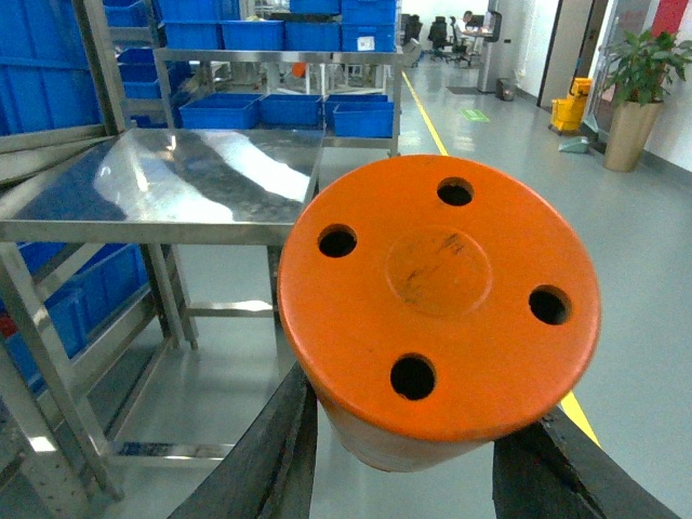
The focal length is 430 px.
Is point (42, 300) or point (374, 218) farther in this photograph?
point (42, 300)

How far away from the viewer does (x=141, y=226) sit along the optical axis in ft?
2.239

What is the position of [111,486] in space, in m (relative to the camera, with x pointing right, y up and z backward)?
(-0.589, -0.529, -1.053)

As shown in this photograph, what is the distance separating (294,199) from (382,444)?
0.717 metres

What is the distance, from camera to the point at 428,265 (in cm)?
6.4

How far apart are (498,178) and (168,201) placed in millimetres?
776

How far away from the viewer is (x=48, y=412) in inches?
35.54

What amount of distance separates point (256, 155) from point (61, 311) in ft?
1.987

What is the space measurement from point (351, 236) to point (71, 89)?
1296 mm

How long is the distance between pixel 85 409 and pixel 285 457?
3.536 ft

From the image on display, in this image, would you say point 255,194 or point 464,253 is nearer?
point 464,253

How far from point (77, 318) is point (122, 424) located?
33.8cm

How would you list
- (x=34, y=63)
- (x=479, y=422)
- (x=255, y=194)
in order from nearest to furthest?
(x=479, y=422)
(x=255, y=194)
(x=34, y=63)

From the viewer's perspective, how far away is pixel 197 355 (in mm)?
1567

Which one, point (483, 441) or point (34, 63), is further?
point (34, 63)

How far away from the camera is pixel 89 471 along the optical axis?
3.543 feet

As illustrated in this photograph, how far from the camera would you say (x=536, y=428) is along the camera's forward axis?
7.9 cm

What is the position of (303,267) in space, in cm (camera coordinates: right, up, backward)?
(-0.8, 0.0, -6.8)

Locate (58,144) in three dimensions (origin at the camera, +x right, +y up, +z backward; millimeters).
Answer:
(-671, 286, -983)

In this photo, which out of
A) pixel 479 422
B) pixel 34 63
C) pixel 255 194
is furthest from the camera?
pixel 34 63

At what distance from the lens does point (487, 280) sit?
64 mm

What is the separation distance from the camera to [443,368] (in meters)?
0.061

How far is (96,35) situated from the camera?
3.430 ft
